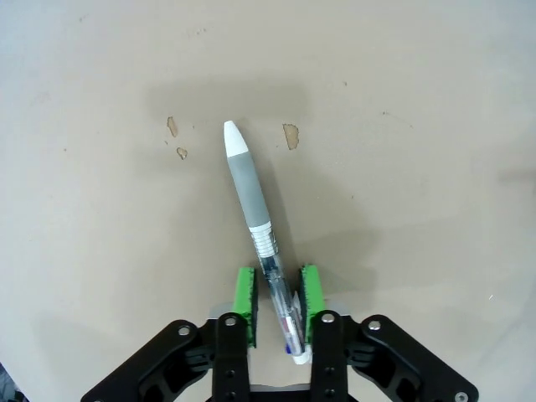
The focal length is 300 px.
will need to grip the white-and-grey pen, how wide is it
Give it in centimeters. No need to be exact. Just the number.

1

